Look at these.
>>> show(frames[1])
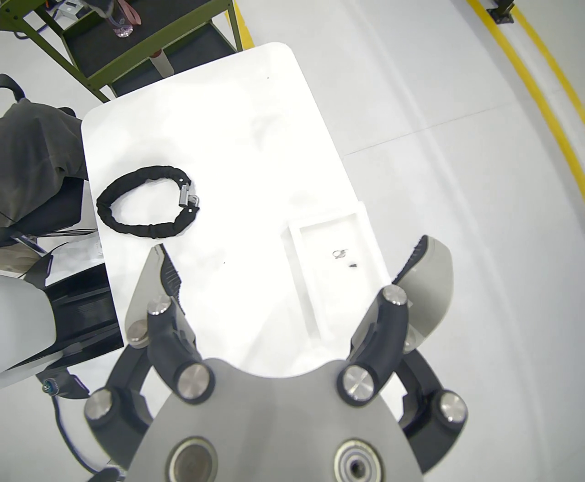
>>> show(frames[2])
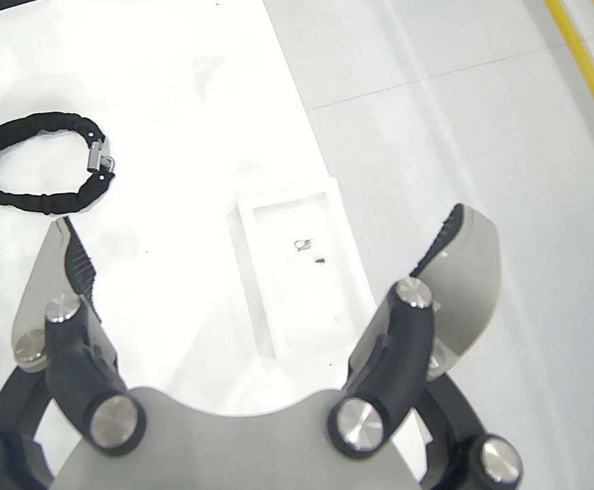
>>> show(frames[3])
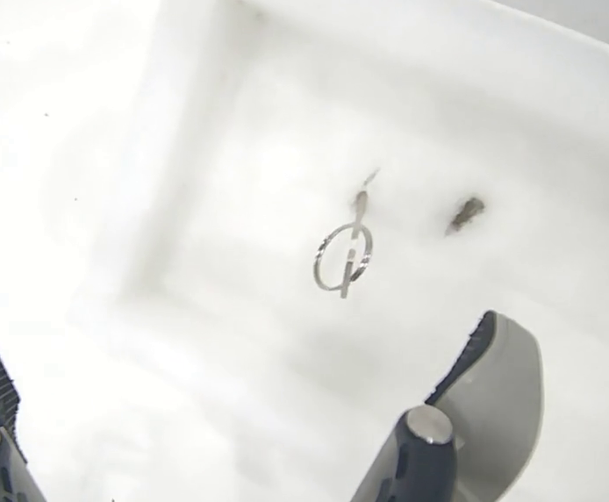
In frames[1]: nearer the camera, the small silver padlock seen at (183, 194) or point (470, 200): the small silver padlock seen at (183, 194)
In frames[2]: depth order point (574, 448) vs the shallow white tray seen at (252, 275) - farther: point (574, 448)
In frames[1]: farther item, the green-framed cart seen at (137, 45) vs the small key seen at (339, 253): the green-framed cart
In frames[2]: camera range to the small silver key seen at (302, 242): 53.4 cm
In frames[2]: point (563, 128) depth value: 142.5 cm
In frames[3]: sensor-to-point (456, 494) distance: 7.9 cm
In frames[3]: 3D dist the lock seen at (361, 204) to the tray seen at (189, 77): 7.8 cm
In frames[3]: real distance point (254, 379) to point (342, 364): 4.0 cm
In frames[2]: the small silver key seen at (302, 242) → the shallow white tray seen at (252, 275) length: 9.7 cm
